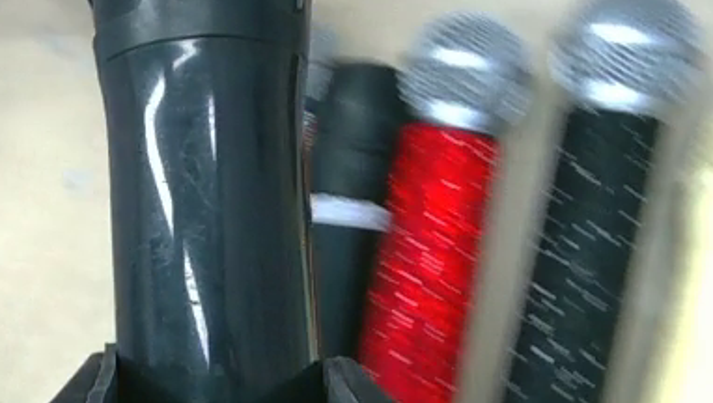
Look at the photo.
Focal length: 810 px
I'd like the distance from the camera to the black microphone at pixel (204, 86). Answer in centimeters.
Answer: about 13.1 cm
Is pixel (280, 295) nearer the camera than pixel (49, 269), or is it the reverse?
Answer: pixel (280, 295)
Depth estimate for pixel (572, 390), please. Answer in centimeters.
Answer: about 30.4 cm
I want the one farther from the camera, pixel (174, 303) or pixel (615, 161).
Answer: pixel (615, 161)
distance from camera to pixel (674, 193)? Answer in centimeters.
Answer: about 33.5 cm
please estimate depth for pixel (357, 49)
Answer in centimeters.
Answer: about 39.6 cm
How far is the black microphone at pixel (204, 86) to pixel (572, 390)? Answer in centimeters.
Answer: about 21.8 cm
